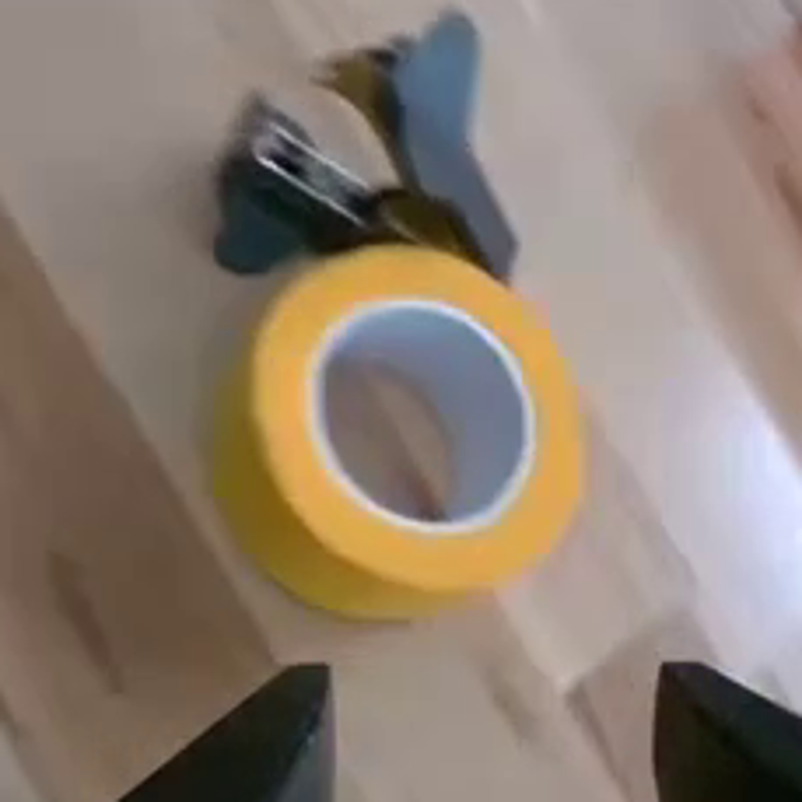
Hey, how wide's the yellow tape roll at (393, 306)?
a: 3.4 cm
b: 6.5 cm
b
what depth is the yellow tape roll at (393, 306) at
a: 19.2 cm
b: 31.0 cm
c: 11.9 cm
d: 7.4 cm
a
